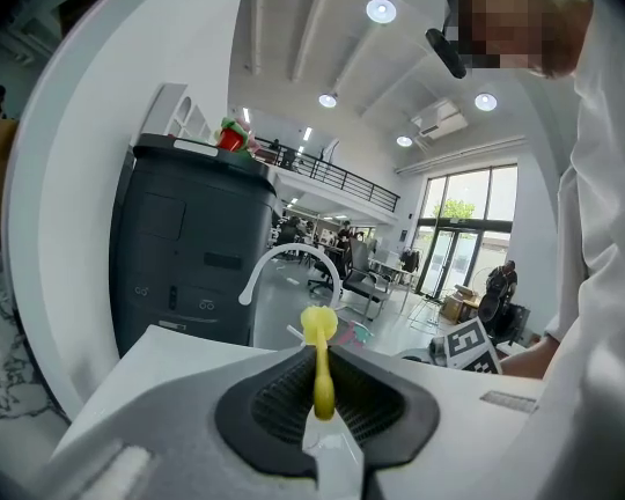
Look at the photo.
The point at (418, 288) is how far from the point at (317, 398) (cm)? 602.7
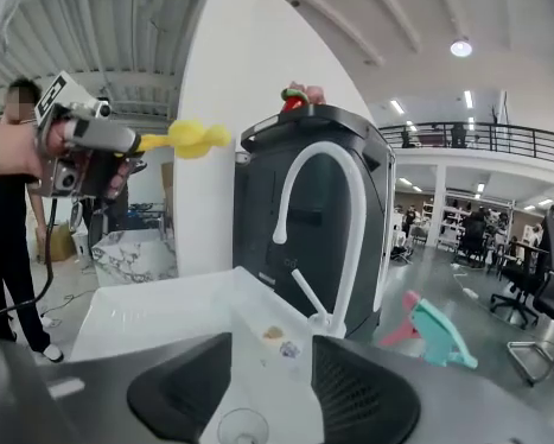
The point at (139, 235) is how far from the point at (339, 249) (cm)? 119.3
